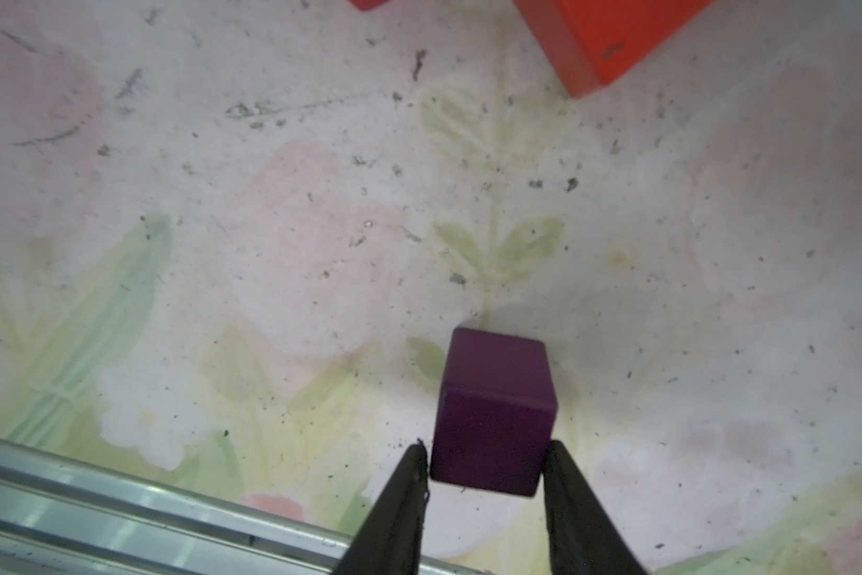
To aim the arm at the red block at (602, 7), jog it 0.02 m right and 0.10 m up.
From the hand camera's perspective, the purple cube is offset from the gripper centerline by 0.02 m up.
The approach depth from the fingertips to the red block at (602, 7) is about 0.01 m.
